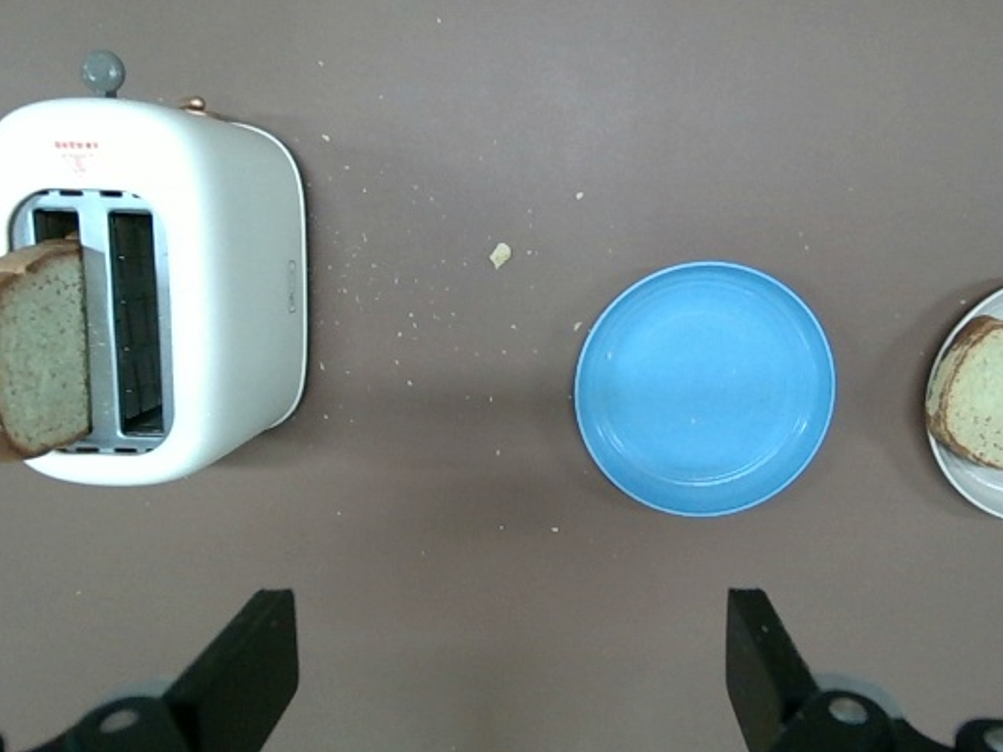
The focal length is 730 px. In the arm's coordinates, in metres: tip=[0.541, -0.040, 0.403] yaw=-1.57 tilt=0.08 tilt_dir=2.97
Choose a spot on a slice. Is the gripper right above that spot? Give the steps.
Slice: at (19, 349)
Where the gripper would land: (554, 320)
Offset right in the image ≈ -0.261 m
Offset up in the image ≈ 0.023 m, ignoring height (the point only appears below the landing spot because of the viewpoint)
Image right, in the arm's axes = (cos(yaw), sin(yaw)) = (cos(-1.57), sin(-1.57)) = (0.001, -1.000)
Image up, in the arm's axes = (-sin(yaw), cos(yaw)) = (1.000, 0.001)
Move = offset right × image right + offset up × image up = -0.261 × (0.001, -1.000) + 0.023 × (1.000, 0.001) = (0.023, 0.261) m
New position = tip + move = (0.541, -0.040) + (0.023, 0.261) = (0.564, 0.221) m
Length of the move = √(0.023² + 0.261²) = 0.262 m
Lined up (within 0.02 m)? 0.262 ≥ 0.02, so no
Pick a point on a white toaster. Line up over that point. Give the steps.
White toaster: at (180, 198)
Where the gripper would land: (554, 320)
Offset right in the image ≈ -0.201 m
Offset up in the image ≈ 0.096 m
Image right, in the arm's axes = (cos(yaw), sin(yaw)) = (cos(-1.57), sin(-1.57)) = (0.001, -1.000)
Image up, in the arm's axes = (-sin(yaw), cos(yaw)) = (1.000, 0.001)
Move = offset right × image right + offset up × image up = -0.201 × (0.001, -1.000) + 0.096 × (1.000, 0.001) = (0.096, 0.201) m
New position = tip + move = (0.541, -0.040) + (0.096, 0.201) = (0.637, 0.161) m
Length of the move = √(0.096² + 0.201²) = 0.223 m
Lined up already (within 0.02 m)? 0.223 ≥ 0.02, so no
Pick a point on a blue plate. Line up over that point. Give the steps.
Blue plate: at (707, 366)
Where the gripper would land: (554, 320)
Offset right in the image ≈ 0.119 m
Offset up in the image ≈ -0.037 m
Image right, in the arm's axes = (cos(yaw), sin(yaw)) = (cos(-1.57), sin(-1.57)) = (0.001, -1.000)
Image up, in the arm's axes = (-sin(yaw), cos(yaw)) = (1.000, 0.001)
Move = offset right × image right + offset up × image up = 0.119 × (0.001, -1.000) + (-0.037) × (1.000, 0.001) = (-0.037, -0.119) m
New position = tip + move = (0.541, -0.040) + (-0.037, -0.119) = (0.504, -0.159) m
Length of the move = √((-0.037)² + (-0.119)²) = 0.125 m
Lined up already (within 0.02 m)? 0.125 ≥ 0.02, so no
